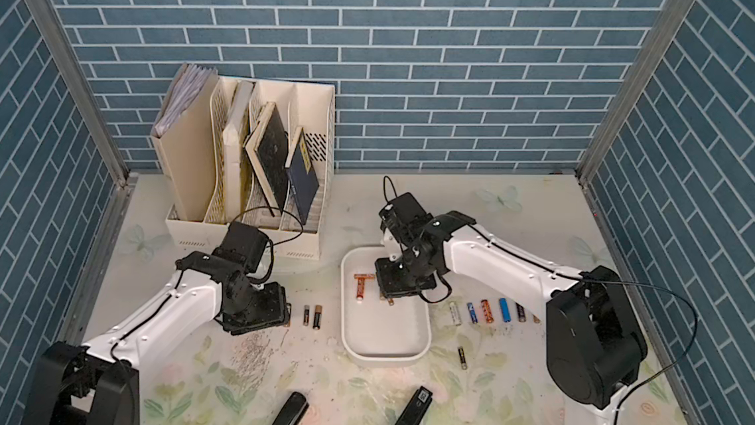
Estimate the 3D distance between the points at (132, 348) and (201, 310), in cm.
11.4
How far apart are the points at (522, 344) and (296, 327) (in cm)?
44.2
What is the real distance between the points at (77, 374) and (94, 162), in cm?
79.7
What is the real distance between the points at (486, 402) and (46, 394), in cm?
70.9
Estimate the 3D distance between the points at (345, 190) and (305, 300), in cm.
31.5
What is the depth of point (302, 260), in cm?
106.2
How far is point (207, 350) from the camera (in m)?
0.933
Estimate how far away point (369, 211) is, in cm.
115.9
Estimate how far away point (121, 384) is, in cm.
43.7
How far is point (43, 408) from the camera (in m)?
0.446
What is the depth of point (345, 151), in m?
1.239
